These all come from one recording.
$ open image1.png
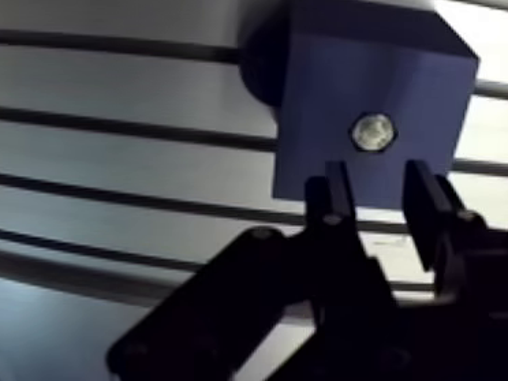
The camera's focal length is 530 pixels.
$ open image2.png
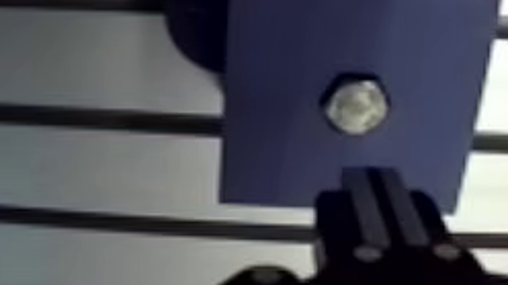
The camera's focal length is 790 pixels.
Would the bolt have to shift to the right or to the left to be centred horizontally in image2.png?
Left.
